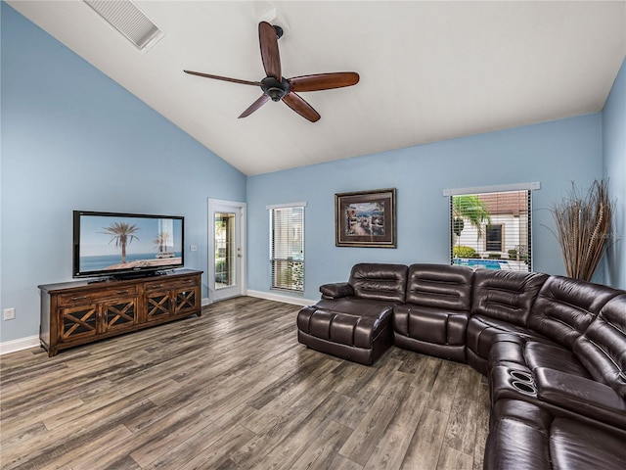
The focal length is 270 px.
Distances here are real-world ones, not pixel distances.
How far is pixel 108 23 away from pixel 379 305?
4.64 metres

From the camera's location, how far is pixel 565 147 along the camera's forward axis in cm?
310

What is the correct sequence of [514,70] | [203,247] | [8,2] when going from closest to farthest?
[514,70], [8,2], [203,247]

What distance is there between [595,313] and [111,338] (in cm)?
508

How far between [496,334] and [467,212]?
1.82 meters

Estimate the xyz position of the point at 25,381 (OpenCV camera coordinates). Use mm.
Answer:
(-2721, 1386, 2516)

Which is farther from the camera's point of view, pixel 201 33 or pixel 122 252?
pixel 122 252

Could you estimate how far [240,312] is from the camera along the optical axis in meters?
4.71

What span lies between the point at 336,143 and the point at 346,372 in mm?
3300

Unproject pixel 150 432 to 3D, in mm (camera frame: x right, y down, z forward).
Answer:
(-1146, 1387, 1867)

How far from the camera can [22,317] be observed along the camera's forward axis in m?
3.23

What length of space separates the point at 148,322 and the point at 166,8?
12.7 feet

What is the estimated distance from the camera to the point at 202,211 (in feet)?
17.1

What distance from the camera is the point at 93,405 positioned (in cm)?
216

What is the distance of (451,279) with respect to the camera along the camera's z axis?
3303 mm

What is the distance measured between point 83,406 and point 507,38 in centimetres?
477

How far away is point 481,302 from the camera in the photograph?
301cm

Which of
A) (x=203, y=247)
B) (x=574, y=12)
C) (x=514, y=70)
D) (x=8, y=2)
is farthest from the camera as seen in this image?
(x=203, y=247)

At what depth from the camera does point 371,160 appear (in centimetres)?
443

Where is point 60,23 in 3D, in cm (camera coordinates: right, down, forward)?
(-308, -258, 323)

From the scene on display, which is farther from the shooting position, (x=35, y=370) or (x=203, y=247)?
(x=203, y=247)

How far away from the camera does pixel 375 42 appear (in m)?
2.64

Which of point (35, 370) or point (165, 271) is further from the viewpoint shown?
point (165, 271)
